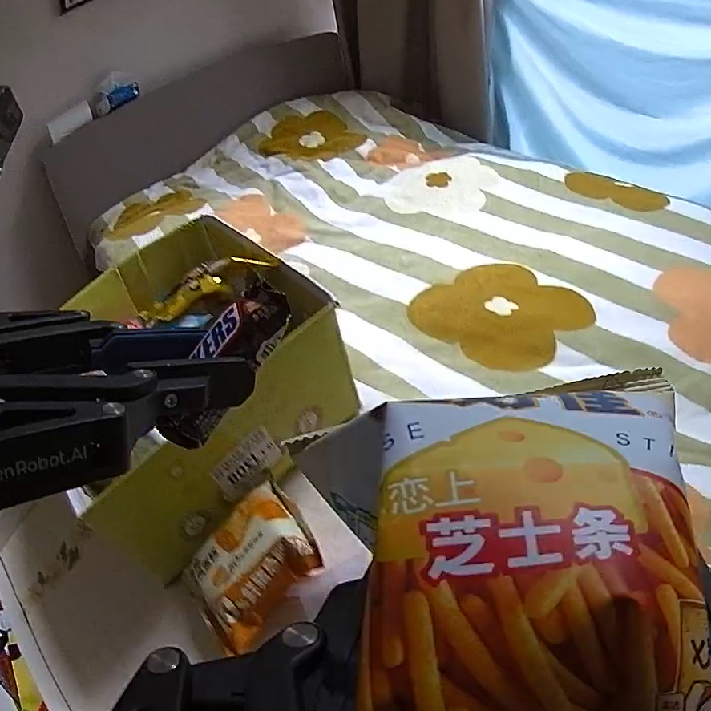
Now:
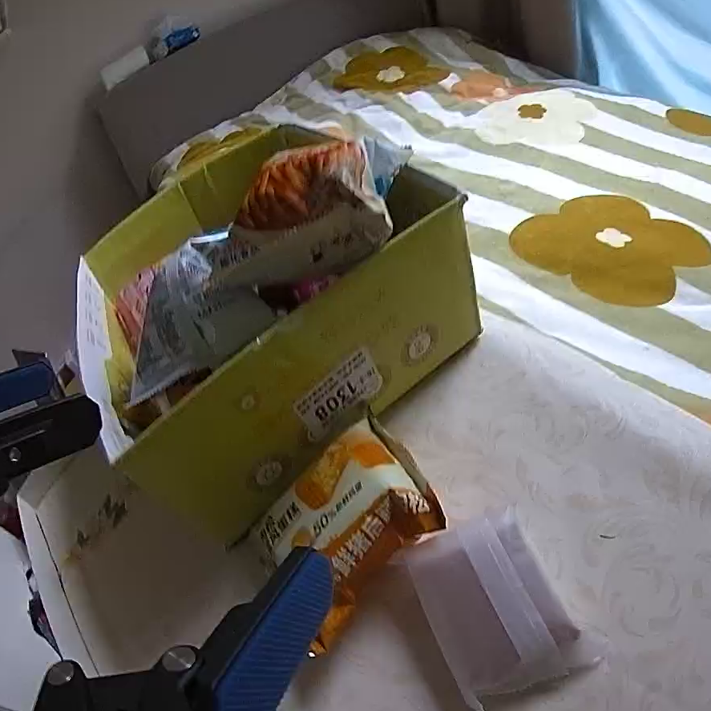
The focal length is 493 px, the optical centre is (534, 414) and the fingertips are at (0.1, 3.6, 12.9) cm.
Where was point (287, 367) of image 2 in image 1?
[204, 444]
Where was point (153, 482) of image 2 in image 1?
[107, 532]
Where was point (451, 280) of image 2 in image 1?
[330, 371]
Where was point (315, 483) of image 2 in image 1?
[229, 532]
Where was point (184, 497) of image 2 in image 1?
[131, 543]
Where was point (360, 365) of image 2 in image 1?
[260, 440]
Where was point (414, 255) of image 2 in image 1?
[298, 354]
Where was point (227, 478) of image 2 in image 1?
[163, 530]
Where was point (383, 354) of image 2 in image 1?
[278, 431]
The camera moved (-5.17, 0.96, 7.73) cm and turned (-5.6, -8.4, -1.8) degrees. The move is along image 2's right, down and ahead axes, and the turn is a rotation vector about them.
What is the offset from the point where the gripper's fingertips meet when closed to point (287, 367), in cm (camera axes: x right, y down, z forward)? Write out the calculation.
Match in image 1: (204, 444)
Lens distortion: too large to triangulate
Depth by eye ≈ 23.2 cm
Right of the camera ≈ -12.8 cm
Down from the camera ≈ -2.4 cm
Offset = (right, down, depth) − fingertips = (-12.8, -2.4, 23.2) − (0.1, 3.6, 12.9) = (-12.9, -6.0, 10.3) cm
Is that point where the fingertips would close? no
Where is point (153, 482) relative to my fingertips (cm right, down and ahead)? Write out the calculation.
Match in image 1: (107, 532)
Lens distortion: too large to triangulate
Depth by eye ≈ 19.9 cm
Right of the camera ≈ -20.0 cm
Down from the camera ≈ 3.6 cm
Offset = (right, down, depth) − fingertips = (-20.0, 3.6, 19.9) − (0.1, 3.6, 12.9) = (-20.1, 0.0, 7.0) cm
Is that point where the fingertips would close? no
